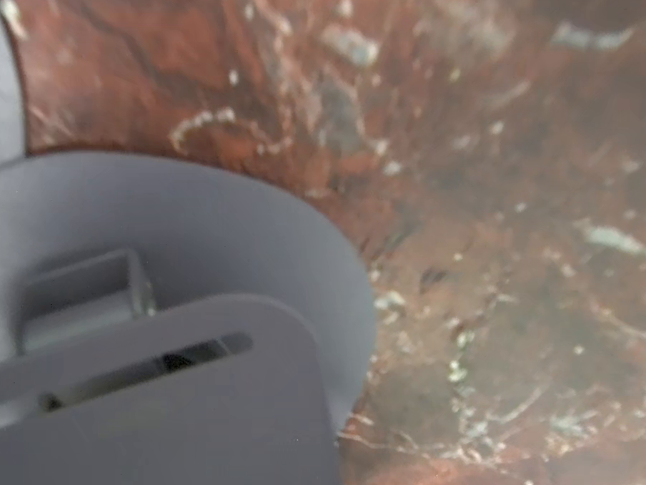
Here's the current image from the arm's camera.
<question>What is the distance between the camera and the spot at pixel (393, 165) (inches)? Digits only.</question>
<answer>3.0</answer>
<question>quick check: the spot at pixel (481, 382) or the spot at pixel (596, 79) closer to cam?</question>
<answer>spot at pixel (596, 79)</answer>
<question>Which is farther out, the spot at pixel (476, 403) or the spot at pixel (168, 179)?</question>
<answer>spot at pixel (476, 403)</answer>
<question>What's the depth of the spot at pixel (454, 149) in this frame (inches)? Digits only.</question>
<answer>3.1</answer>
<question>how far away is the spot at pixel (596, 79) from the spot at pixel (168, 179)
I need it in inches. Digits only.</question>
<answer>2.4</answer>
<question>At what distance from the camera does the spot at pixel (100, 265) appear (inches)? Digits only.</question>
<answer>2.6</answer>
